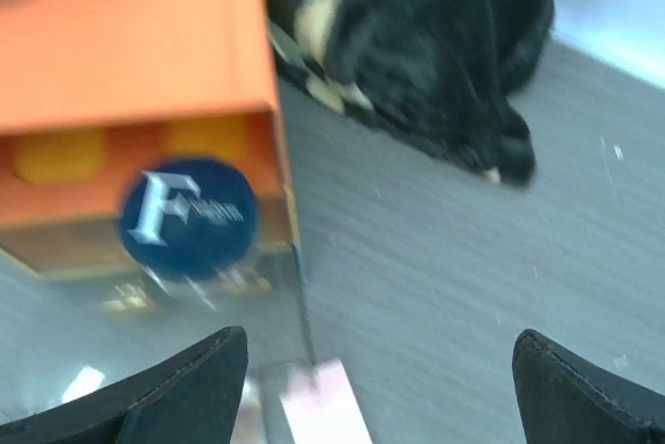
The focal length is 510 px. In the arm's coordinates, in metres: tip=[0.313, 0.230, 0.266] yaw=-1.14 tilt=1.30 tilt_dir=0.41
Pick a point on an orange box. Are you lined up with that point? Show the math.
Orange box: at (67, 85)
Spot straight below the gripper: (353, 438)
Offset right in the image ≈ -0.125 m
Offset up in the image ≈ 0.111 m
Image right, in the arm's axes = (cos(yaw), sin(yaw)) = (cos(-1.14), sin(-1.14)) = (0.418, -0.909)
Image up, in the arm's axes = (-sin(yaw), cos(yaw)) = (0.909, 0.418)
Move = offset right × image right + offset up × image up = -0.125 × (0.418, -0.909) + 0.111 × (0.909, 0.418) = (0.049, 0.160) m
Target = tip + move = (0.313, 0.230) + (0.049, 0.160) = (0.362, 0.390) m
Distance to move = √(0.049² + 0.160²) = 0.167 m
Lined up (within 0.02 m)? 0.167 ≥ 0.02, so no
